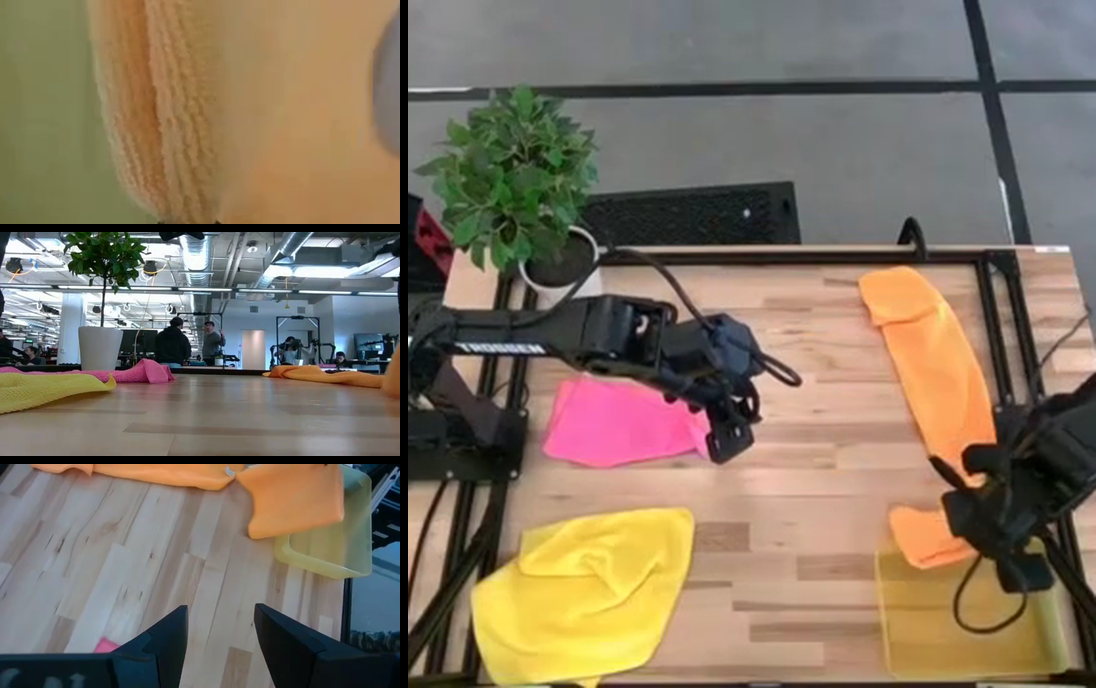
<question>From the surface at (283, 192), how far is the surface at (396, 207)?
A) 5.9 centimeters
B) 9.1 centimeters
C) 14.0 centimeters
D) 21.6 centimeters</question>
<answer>A</answer>
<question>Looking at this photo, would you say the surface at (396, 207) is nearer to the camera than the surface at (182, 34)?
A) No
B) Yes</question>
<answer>A</answer>
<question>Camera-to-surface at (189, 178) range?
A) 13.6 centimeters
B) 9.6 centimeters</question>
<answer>B</answer>
